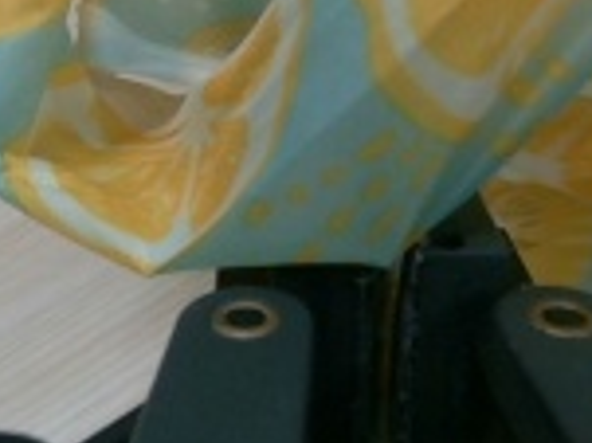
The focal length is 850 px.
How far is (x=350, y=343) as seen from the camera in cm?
8.5

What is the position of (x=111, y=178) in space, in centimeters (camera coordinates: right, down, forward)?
(-2.0, -0.5, 9.4)

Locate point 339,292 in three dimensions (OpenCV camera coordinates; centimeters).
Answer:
(0.4, 0.7, 8.6)

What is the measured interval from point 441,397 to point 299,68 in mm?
34

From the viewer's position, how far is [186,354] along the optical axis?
2.74 inches

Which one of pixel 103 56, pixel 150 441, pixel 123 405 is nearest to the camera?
pixel 150 441

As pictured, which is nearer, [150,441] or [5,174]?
[150,441]

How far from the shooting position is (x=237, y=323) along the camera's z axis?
0.08 m

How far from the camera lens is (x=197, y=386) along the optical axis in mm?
66

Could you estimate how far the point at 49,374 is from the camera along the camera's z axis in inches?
7.57

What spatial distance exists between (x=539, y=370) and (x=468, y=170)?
0.074 feet

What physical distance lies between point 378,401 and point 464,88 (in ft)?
0.11

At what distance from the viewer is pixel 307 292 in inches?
3.40

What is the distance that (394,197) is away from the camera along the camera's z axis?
8.3cm

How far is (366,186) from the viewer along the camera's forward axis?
0.08 meters

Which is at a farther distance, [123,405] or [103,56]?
[123,405]

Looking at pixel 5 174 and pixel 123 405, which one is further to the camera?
pixel 123 405

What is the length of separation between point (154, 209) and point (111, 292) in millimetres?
115

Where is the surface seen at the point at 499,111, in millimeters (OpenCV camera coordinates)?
(19, -11, 81)

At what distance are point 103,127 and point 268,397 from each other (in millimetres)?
46

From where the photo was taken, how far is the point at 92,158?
0.10 meters

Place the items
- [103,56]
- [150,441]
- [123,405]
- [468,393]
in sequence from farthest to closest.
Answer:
1. [123,405]
2. [103,56]
3. [468,393]
4. [150,441]
